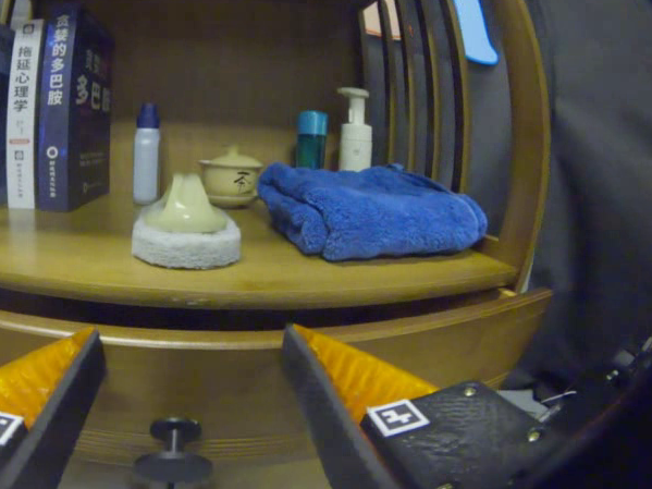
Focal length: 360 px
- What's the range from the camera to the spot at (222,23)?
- 42.2cm, roughly.
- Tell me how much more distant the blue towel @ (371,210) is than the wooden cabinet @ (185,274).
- My estimate is 5.7cm.
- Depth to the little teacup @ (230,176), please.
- Around 38.8cm.
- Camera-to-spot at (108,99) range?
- The spot at (108,99) sits about 38.2cm away.
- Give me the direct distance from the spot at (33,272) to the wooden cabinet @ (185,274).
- Looks like 9.2cm.
